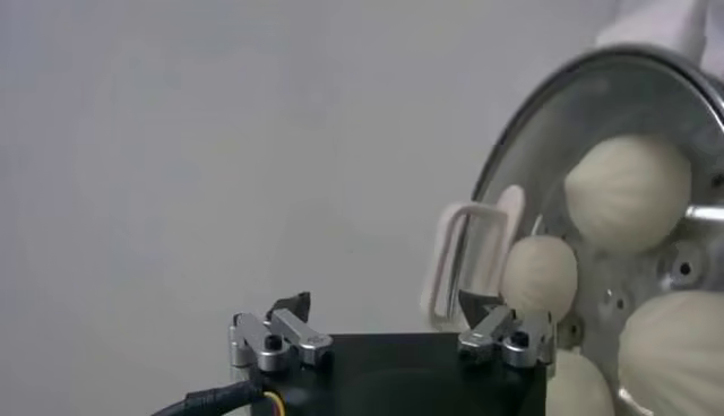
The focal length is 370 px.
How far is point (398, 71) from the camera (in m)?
0.538
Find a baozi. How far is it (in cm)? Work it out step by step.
Position in the image: (627, 185)
Edge pixels: (589, 151), (669, 232)
Apparent size = √((669 - 589)² + (232 - 151)²) = 114 px
True size ≈ 6.7 cm
Depth = focal length · true size / apparent size = 370 · 6.7 / 114 = 21.7 cm
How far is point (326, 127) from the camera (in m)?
0.544
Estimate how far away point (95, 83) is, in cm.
53.7
